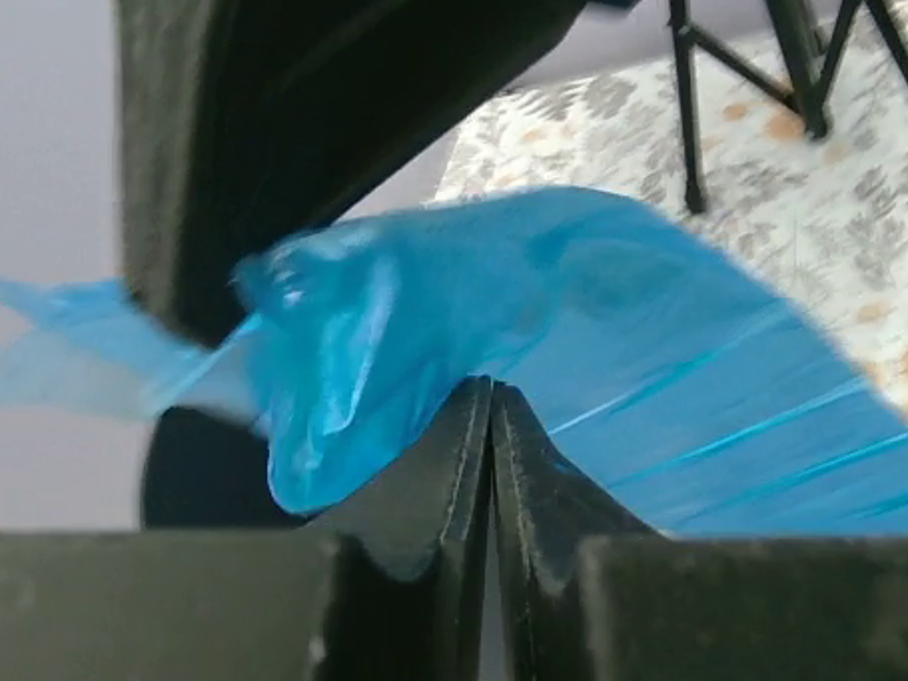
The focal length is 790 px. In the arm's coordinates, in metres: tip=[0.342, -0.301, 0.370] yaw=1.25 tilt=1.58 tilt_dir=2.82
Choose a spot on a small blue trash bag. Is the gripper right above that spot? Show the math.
Small blue trash bag: at (366, 348)
Going straight down, the gripper lands at: (492, 399)
Error right in the image ≈ -0.007 m
Error up in the image ≈ -0.005 m, ignoring height (the point only appears above the landing spot because of the viewpoint)
Image right, in the arm's axes = (cos(yaw), sin(yaw)) = (cos(1.25), sin(1.25)) = (0.315, 0.949)
Image up, in the arm's axes = (-sin(yaw), cos(yaw)) = (-0.949, 0.315)
Move = error right × image right + error up × image up = -0.007 × (0.315, 0.949) + (-0.005) × (-0.949, 0.315) = (0.003, -0.008) m
Target = tip + move = (0.342, -0.301) + (0.003, -0.008) = (0.345, -0.309) m
Length of the move = √(0.003² + (-0.008)²) = 0.009 m
Lined up (within 0.02 m)? 0.009 < 0.02, so yes
